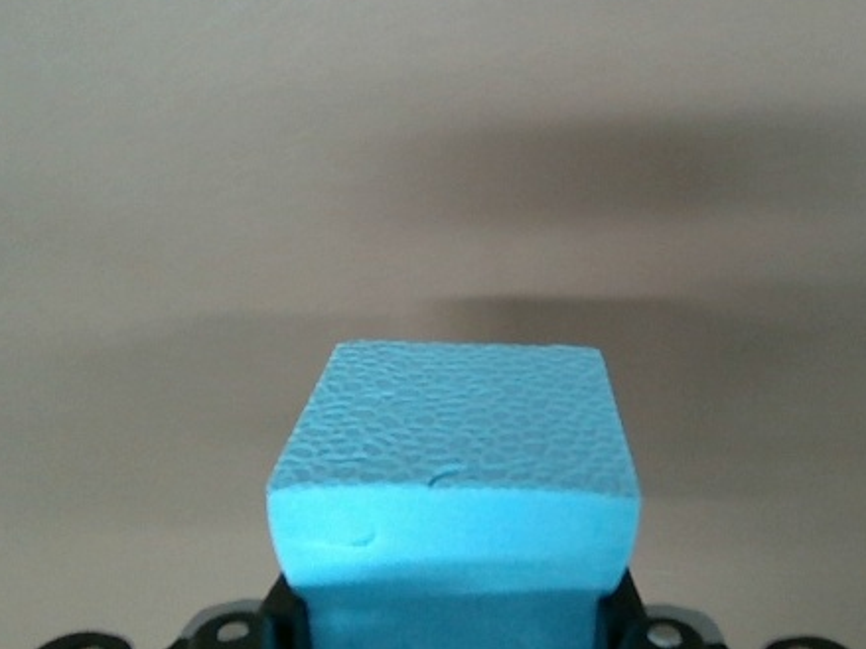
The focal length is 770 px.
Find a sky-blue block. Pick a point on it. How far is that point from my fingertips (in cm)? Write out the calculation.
Where the fingertips would meet: pixel (467, 567), depth ≈ 16.4 cm
Sky-blue block: pixel (454, 494), depth ≈ 11.9 cm
Ahead = object depth − fingertip depth = 11.9 − 16.4 = -4.5 cm
Right of the fingertips ≈ 0.1 cm
Down from the fingertips ≈ -2.8 cm
Total distance = √(ahead² + right² + down²) = √((-4.5)² + 0.1² + (-2.8)²) = 5.3 cm
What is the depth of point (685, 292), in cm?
24.6
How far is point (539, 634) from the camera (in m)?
0.127
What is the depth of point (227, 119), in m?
0.226
